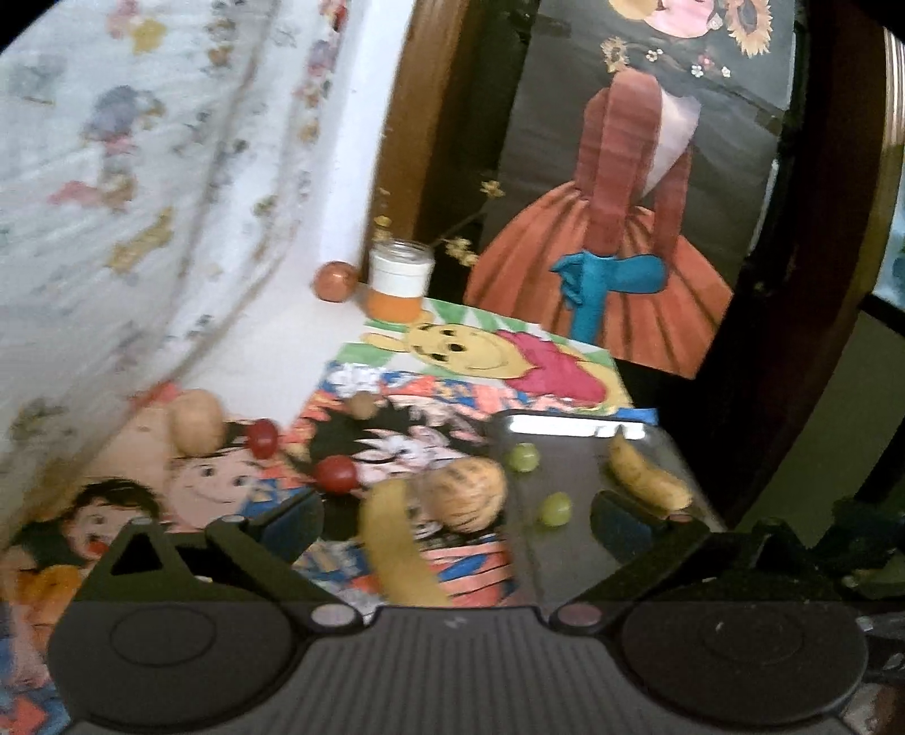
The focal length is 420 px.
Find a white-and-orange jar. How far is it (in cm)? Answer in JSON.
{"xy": [399, 282], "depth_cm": 55.4}
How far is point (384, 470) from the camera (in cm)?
33.5
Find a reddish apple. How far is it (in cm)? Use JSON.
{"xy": [336, 281], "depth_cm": 58.9}
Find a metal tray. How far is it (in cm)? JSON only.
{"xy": [571, 469], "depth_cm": 38.3}
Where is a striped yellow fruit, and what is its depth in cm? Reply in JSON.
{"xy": [466, 494], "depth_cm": 27.3}
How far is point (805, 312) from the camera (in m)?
0.69
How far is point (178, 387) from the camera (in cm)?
34.3
